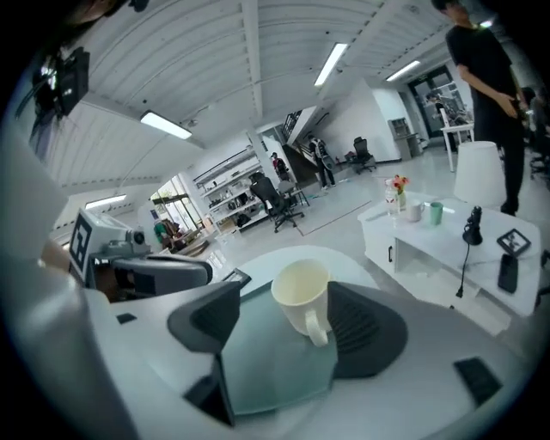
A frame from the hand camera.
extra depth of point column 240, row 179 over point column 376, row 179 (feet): 2.6
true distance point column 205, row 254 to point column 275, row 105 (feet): 15.1
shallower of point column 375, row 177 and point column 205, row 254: point column 375, row 177
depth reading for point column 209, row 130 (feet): 9.1
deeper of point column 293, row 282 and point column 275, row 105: point column 275, row 105
